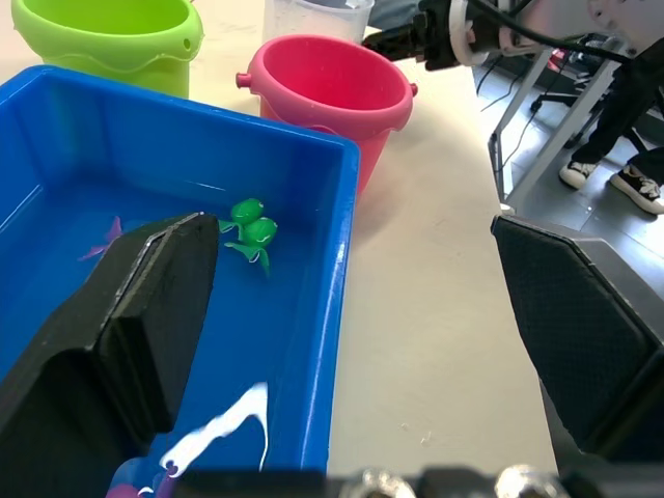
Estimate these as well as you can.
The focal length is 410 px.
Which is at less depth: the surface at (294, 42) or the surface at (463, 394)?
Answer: surface at (463, 394)
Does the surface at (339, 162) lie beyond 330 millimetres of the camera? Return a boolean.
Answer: False
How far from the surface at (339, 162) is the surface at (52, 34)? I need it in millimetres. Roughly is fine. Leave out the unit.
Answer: 189
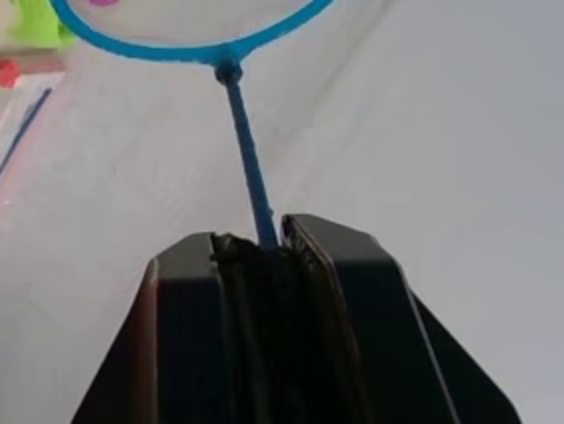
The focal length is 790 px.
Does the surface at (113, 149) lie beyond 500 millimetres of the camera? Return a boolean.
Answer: True
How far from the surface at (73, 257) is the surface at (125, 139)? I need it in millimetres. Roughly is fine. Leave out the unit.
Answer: 132
